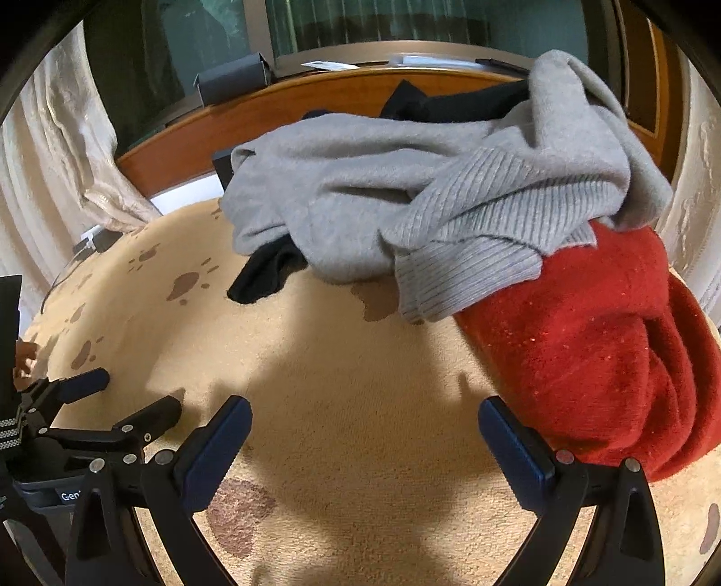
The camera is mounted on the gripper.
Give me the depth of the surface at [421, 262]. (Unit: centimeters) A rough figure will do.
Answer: 15 cm
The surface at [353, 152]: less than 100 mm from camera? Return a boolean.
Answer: False
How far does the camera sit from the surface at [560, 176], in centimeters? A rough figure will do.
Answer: 9 cm
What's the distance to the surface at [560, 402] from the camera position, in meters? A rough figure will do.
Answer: 0.08 m
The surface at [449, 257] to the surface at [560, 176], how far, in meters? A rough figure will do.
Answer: 0.07 m
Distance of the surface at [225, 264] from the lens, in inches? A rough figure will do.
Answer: 10 in
